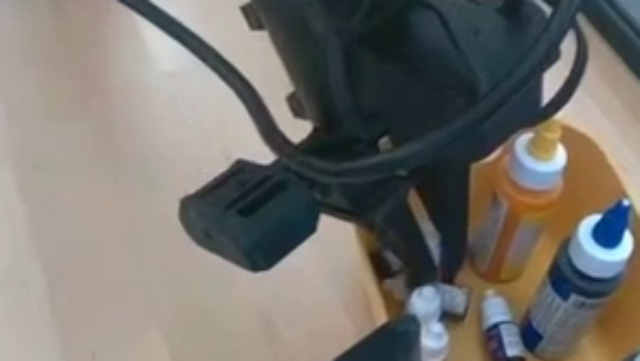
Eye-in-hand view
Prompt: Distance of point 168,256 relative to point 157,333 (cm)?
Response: 4.8cm

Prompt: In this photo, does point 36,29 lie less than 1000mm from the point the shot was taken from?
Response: Yes

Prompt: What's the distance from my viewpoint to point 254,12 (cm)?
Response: 29.5cm

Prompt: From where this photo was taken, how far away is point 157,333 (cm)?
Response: 38.4cm

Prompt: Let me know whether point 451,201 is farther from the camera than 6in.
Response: Yes

